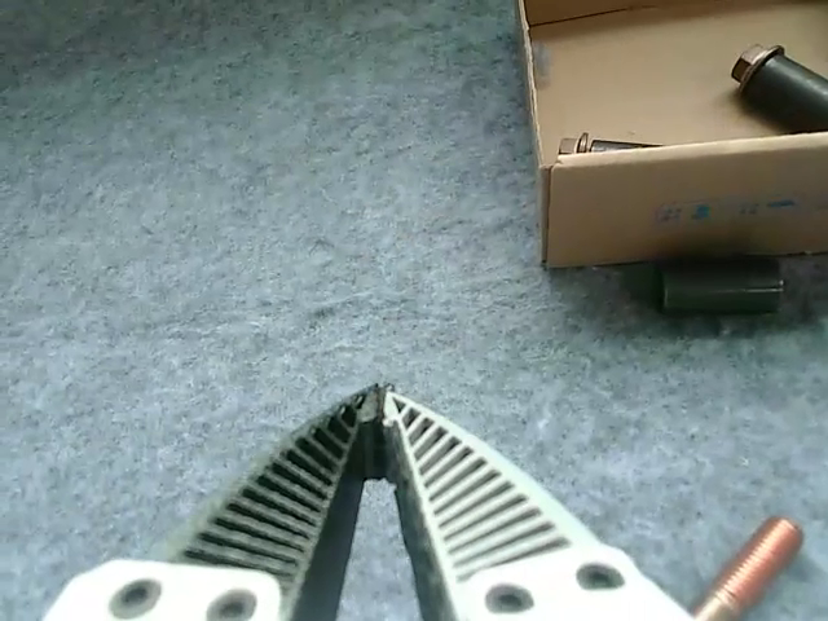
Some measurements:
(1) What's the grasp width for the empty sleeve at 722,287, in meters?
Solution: 0.017m.
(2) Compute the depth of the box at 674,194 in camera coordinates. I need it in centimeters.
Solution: 17.6cm.
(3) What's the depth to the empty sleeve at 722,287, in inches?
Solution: 7.1in.
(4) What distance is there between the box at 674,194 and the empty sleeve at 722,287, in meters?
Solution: 0.032m.
